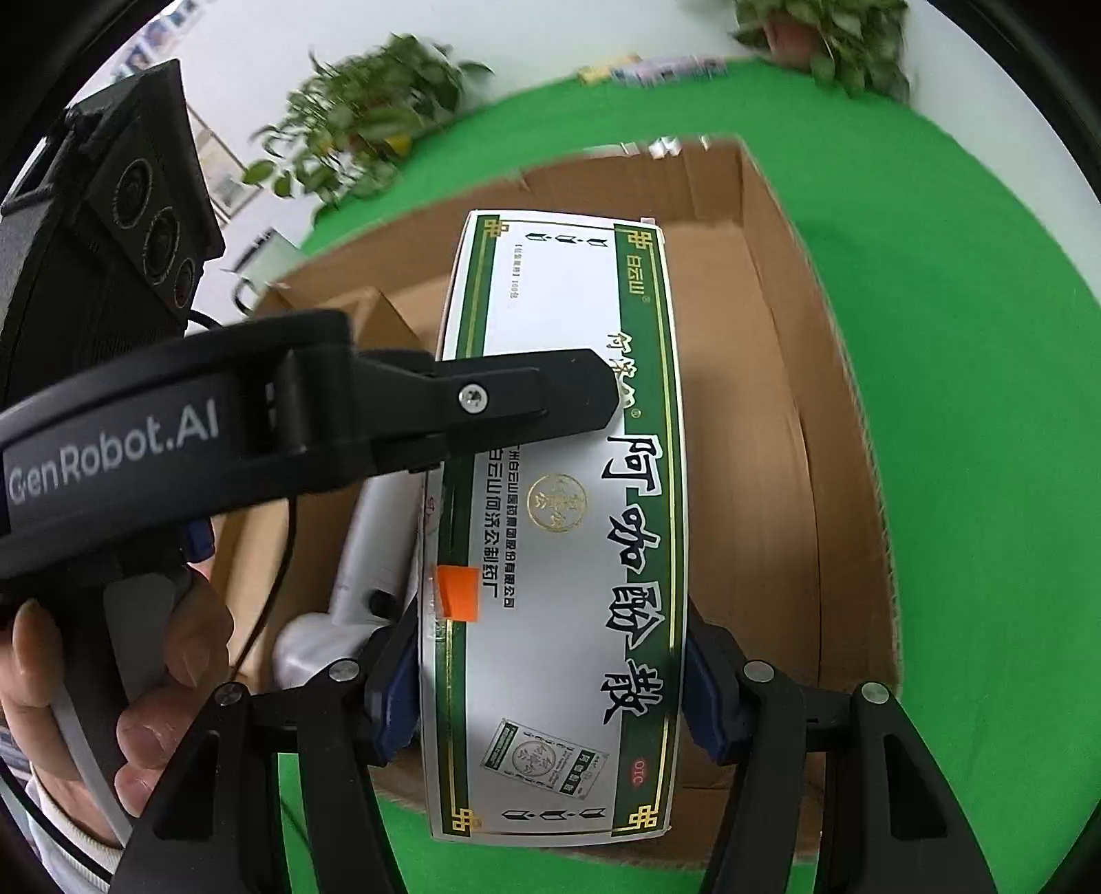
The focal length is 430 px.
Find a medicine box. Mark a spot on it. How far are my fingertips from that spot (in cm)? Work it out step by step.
Where the fingertips would meet: pixel (554, 595), depth ≈ 12.9 cm
Medicine box: pixel (565, 522), depth ≈ 10.7 cm
Ahead = object depth - fingertip depth = 10.7 - 12.9 = -2.2 cm
Right of the fingertips ≈ 0.3 cm
Down from the fingertips ≈ -2.5 cm
Total distance = √(ahead² + right² + down²) = √((-2.2)² + 0.3² + (-2.5)²) = 3.3 cm
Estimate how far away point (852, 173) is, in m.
0.277
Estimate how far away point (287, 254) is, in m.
0.514
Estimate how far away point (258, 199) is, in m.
1.146
